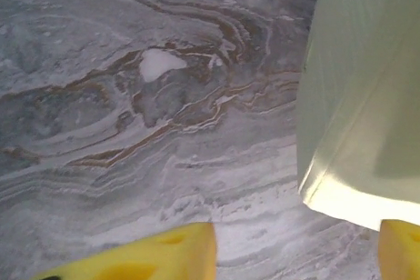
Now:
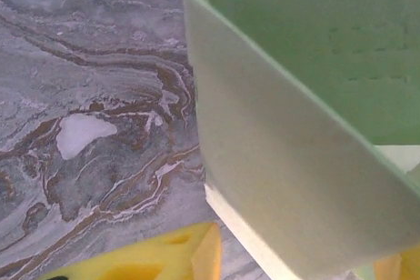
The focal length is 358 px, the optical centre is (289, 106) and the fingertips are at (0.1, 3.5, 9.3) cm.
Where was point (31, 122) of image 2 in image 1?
[120, 50]
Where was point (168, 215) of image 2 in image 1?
[225, 133]
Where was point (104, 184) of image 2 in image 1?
[176, 104]
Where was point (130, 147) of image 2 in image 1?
[196, 79]
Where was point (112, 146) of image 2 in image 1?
[182, 77]
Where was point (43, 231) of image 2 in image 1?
[130, 132]
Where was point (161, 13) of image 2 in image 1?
out of view
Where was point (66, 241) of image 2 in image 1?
[148, 141]
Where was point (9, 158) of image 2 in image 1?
[104, 75]
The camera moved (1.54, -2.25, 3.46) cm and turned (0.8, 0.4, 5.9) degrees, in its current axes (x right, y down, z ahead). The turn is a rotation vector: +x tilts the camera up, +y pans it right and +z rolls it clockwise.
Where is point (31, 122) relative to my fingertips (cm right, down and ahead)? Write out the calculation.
In image 1: (120, 50)
Lens distortion: small
Corrected for the turn = (120, 50) rotated by (-0.8, -0.4, -5.9) degrees = (113, 73)
Shift in x = 113 − 31 = 82 px
Pixels from centre = 113 − 289 = -176 px
Depth = (focal length × move right − pixels from centre × move ahead) ÷ shift = (358 × 1.54 − (-176) × 3.46) ÷ 82 = (551.32 − (-608.96)) ÷ 82 = 1160.28 ÷ 82 = 14.1 cm
Right of the camera = (x − centre x) × depth ÷ focal length = (31 − 289) × 14.1 ÷ 358 = -10.2 cm
Down from the camera = (y − centre y) × depth ÷ focal length = (122 − 106) × 14.1 ÷ 358 = 0.6 cm
Offset = (right, down, depth) − fingertips = (-10.2, 0.6, 14.1) − (0.1, 3.5, 9.3) = (-10.3, -2.9, 4.8) cm
Is that point where the fingertips would close? no
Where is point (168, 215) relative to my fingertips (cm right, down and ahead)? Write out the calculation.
In image 1: (225, 133)
Lens distortion: small
Corrected for the turn = (225, 133) rotated by (-0.8, -0.4, -5.9) degrees = (226, 145)
Shift in y = 145 − 215 = -70 px
Pixels from centre = 145 − 106 = 39 px
Depth = (focal length × move down − pixels from centre × move ahead) ÷ shift = (358 × (-2.25) − 39 × 3.46) ÷ (-70) = (-805.5 − 134.94) ÷ (-70) = -940.44 ÷ (-70) = 13.4 cm
Right of the camera = (x − centre x) × depth ÷ focal length = (168 − 289) × 13.4 ÷ 358 = -4.5 cm
Down from the camera = (y − centre y) × depth ÷ focal length = (215 − 106) × 13.4 ÷ 358 = 4.1 cm
Offset = (right, down, depth) − fingertips = (-4.5, 4.1, 13.4) − (0.1, 3.5, 9.3) = (-4.6, 0.6, 4.1) cm
Is that point where the fingertips would close? no
